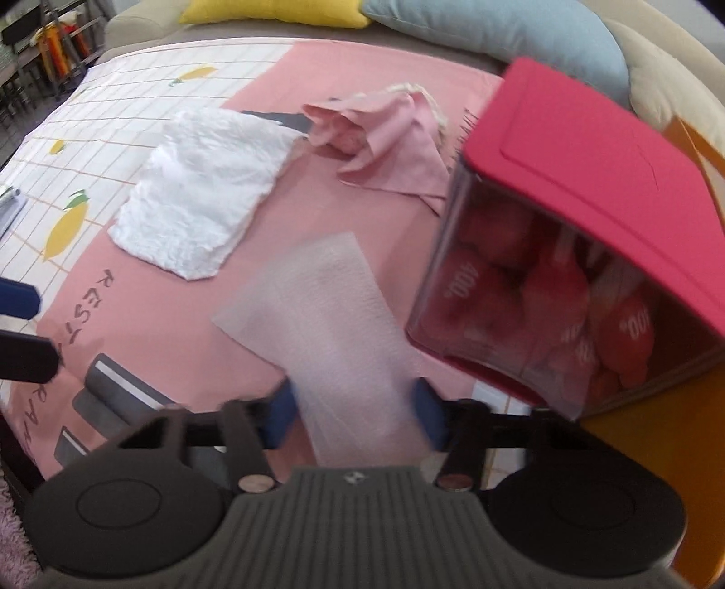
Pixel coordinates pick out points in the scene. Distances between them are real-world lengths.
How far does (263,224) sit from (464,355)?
14.7 centimetres

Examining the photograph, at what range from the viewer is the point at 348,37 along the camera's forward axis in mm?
396

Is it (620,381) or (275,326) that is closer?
(620,381)

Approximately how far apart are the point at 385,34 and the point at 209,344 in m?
0.50

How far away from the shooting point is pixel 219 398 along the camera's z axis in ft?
0.53

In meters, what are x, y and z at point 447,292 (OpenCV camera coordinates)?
(0.036, -0.005, 0.132)

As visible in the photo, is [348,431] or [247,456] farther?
[348,431]

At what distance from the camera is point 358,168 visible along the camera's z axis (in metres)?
0.22

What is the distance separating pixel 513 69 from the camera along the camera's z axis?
10.8 cm

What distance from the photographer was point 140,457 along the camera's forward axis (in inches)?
2.21

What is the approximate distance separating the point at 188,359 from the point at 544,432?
0.563 ft

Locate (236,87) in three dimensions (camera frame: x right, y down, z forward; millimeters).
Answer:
(-135, -245, 309)

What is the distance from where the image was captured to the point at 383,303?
16.4 cm

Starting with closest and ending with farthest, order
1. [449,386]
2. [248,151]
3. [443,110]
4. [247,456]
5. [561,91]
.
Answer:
[247,456] < [561,91] < [449,386] < [248,151] < [443,110]

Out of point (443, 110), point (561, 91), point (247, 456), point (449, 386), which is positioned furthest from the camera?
point (443, 110)

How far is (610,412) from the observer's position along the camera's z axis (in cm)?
12.8

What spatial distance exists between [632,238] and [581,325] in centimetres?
4.5

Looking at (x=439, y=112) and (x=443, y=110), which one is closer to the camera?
(x=439, y=112)

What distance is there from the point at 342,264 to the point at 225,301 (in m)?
0.07

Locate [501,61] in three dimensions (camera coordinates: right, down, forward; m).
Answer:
(0.229, -0.385, 0.399)

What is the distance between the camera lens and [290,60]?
336 millimetres

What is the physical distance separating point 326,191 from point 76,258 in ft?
0.68

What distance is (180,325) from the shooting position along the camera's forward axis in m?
0.18
